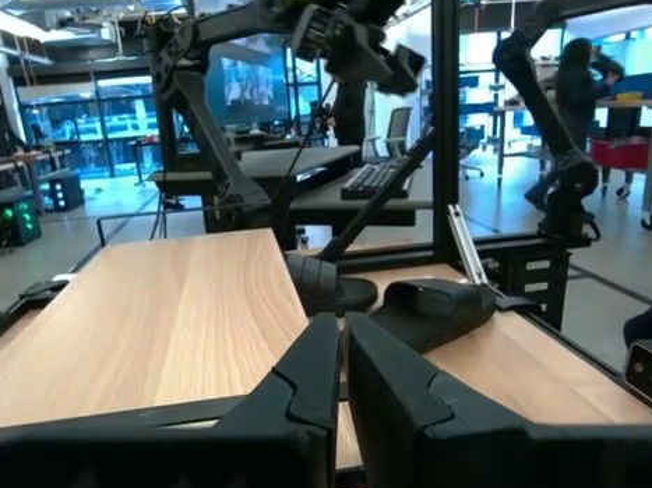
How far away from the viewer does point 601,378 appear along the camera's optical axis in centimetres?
46.7

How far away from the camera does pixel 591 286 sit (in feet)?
8.444

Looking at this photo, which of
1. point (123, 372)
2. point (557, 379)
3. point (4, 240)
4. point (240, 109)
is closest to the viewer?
point (123, 372)

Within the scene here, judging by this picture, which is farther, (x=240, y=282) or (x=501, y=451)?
(x=240, y=282)

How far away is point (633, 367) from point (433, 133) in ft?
1.559

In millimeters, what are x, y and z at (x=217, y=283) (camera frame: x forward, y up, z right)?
(365, -33, -90)

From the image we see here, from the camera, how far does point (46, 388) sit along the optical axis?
229 mm

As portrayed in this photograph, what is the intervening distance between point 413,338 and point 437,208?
0.356 meters

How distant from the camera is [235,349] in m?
0.260

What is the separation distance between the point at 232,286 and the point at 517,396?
0.967 feet

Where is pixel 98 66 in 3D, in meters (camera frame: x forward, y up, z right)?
(4.565, 1.865, -2.384)

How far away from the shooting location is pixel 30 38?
4442mm

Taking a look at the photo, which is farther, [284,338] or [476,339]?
[476,339]

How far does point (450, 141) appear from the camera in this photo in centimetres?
78.1

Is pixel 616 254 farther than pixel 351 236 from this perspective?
Yes

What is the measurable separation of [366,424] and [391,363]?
16 mm

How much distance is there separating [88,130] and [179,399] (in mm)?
5214

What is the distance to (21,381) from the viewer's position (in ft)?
0.775

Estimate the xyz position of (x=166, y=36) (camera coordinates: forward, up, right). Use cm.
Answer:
(112.9, 53.0, -40.8)

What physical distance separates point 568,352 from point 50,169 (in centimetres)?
524.8

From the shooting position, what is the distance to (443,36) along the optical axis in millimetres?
735

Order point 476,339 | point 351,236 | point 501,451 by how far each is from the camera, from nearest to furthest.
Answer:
1. point 501,451
2. point 476,339
3. point 351,236

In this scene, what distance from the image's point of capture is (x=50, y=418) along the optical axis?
20.4 cm
